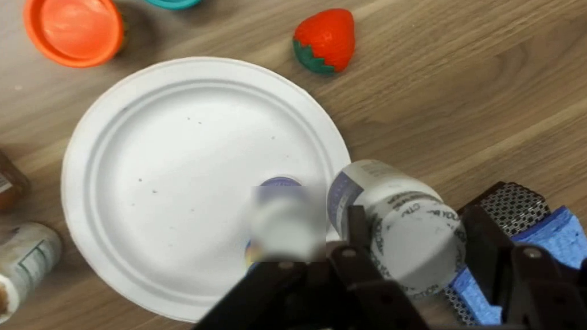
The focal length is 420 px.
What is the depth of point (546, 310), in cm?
9.3
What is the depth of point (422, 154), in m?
0.38
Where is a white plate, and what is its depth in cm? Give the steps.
Position in the image: (203, 125)
Opposite edges: (92, 267), (279, 75)
Span in the image = sqrt((279 - 92)^2 + (267 - 75)^2) = 268 px
Physical span ≈ 20.7 cm
Distance = focal length * physical span / span in the image = 420 * 20.7 / 268 = 32.4 cm
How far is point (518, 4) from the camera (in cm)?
35.7
